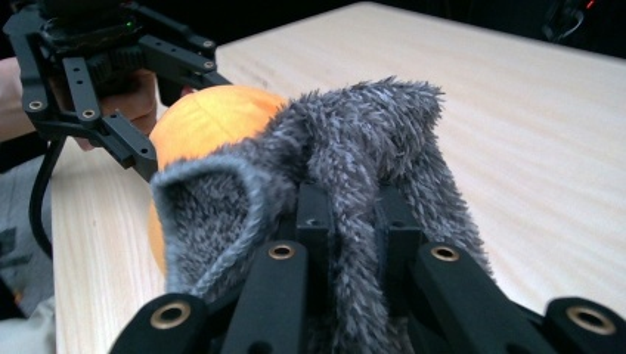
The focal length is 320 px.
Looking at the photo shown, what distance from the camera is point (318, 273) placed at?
0.244ft

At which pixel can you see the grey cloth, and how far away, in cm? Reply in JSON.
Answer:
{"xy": [355, 155], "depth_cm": 8.7}

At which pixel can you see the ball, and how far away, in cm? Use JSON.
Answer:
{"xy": [200, 117], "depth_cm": 14.1}

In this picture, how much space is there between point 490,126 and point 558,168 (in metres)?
0.073

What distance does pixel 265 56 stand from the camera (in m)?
0.512

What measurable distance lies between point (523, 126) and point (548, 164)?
0.190ft

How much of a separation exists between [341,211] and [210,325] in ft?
0.126

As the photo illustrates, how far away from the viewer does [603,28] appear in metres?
1.415

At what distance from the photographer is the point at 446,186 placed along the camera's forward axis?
100 millimetres

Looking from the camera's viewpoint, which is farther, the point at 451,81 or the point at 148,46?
the point at 451,81

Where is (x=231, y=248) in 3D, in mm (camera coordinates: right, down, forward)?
(-21, 19, 85)

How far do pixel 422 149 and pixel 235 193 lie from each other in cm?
5.8

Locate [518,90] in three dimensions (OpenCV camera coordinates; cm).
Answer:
(23.0, -9.6, 35.6)

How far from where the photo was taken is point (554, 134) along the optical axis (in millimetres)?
292

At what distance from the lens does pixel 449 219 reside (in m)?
0.097

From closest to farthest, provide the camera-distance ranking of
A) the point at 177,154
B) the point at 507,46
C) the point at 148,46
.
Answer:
the point at 177,154
the point at 148,46
the point at 507,46

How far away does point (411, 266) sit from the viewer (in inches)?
2.87

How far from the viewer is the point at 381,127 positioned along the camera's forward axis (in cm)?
9.1
